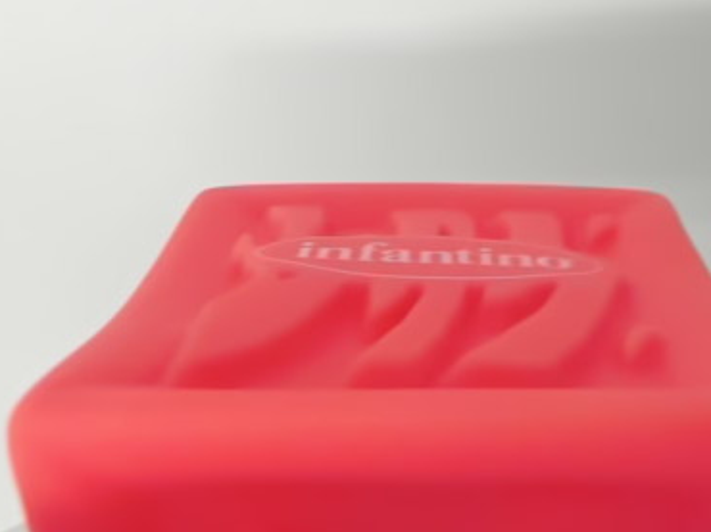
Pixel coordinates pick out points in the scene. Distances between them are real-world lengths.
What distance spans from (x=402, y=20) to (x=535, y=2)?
0.034 meters

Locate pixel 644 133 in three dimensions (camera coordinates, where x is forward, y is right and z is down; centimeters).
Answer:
(25.2, 7.7, -3.5)

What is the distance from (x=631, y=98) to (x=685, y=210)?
3.5cm

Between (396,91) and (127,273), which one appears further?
(127,273)

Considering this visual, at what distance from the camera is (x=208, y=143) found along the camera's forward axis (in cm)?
26.5

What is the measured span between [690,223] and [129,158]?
15.4 centimetres

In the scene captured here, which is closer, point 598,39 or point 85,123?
point 598,39

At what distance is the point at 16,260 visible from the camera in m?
0.284

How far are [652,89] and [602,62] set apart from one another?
1.5 centimetres

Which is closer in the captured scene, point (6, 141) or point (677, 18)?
point (677, 18)

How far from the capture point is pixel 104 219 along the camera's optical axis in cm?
27.7

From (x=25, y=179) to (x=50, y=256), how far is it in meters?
0.023

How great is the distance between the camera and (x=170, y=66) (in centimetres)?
25.9

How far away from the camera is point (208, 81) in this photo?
25.9cm

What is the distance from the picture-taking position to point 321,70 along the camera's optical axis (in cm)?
25.5

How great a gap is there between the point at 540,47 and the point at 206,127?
0.092 metres

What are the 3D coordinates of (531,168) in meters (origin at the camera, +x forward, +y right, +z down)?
(0.258, 0.047, -0.026)

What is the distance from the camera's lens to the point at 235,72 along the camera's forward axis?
0.846 feet

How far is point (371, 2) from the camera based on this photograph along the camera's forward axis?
24.7cm

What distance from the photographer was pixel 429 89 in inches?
9.99

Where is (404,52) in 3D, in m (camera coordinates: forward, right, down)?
(0.251, 0.013, -0.056)
